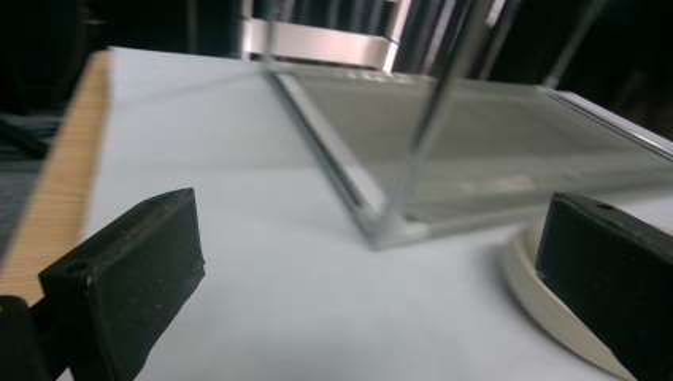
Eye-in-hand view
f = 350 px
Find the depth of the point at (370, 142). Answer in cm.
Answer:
28 centimetres
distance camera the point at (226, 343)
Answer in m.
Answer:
0.13 metres
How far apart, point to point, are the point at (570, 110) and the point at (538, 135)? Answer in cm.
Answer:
19 centimetres
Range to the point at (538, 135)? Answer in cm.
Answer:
39 centimetres
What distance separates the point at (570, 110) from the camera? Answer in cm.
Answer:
52 centimetres
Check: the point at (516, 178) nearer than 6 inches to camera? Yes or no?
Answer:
No
